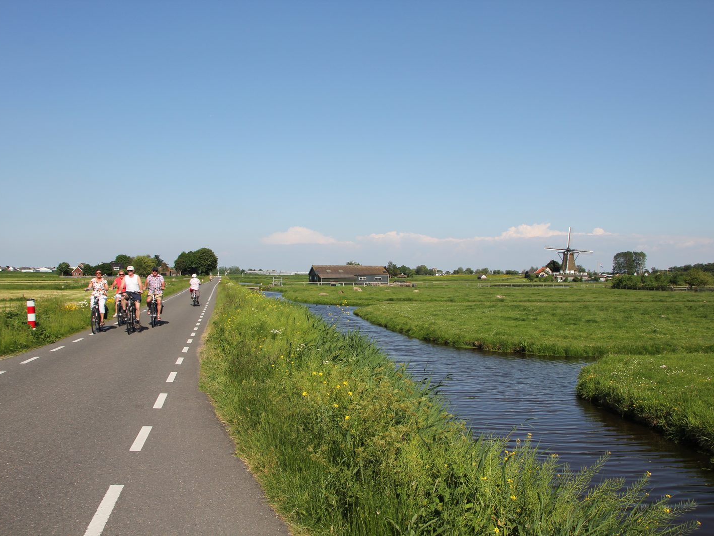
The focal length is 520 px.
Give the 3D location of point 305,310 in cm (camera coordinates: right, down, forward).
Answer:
(-241, 200, 2466)

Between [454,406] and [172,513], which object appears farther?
[454,406]

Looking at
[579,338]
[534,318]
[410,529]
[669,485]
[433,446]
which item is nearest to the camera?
[410,529]

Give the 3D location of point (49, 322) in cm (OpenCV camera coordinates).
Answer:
(-1145, 205, 1933)

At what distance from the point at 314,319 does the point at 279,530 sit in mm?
15372

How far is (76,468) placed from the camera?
5.95 m

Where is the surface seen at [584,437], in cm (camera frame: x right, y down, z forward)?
(521, 389, 1212)

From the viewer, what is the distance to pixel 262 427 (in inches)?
277

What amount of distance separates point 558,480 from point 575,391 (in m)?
9.74

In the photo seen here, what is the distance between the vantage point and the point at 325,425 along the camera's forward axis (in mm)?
6297

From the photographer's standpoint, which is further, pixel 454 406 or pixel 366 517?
pixel 454 406

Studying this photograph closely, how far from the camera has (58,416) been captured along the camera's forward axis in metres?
8.15

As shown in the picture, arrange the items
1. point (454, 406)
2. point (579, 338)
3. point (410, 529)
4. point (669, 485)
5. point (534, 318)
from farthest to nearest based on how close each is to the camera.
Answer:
point (534, 318) > point (579, 338) > point (454, 406) > point (669, 485) > point (410, 529)

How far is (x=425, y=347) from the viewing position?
1023 inches

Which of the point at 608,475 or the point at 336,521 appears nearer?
the point at 336,521

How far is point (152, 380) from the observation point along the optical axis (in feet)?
37.3

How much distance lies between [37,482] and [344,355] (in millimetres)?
7479

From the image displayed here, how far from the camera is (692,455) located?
11115 mm

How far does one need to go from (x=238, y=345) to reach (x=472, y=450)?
8156 millimetres

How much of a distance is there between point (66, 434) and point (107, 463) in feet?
4.91

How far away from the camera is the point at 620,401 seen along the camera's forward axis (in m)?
14.6

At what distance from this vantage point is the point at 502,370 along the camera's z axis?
793 inches

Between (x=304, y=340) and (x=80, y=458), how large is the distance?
776 cm
